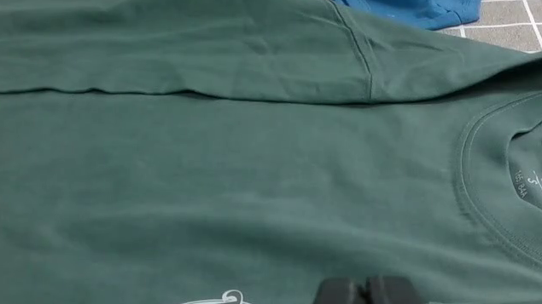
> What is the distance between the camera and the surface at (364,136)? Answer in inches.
About 16.5 inches.
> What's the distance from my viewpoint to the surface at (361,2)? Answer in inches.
About 22.0 inches.
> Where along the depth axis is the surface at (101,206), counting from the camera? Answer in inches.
About 15.5 inches.
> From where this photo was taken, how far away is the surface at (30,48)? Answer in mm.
About 536 millimeters.
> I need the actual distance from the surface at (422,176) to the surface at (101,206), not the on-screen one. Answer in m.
About 0.160 meters.
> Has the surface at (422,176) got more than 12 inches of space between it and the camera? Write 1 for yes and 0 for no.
1
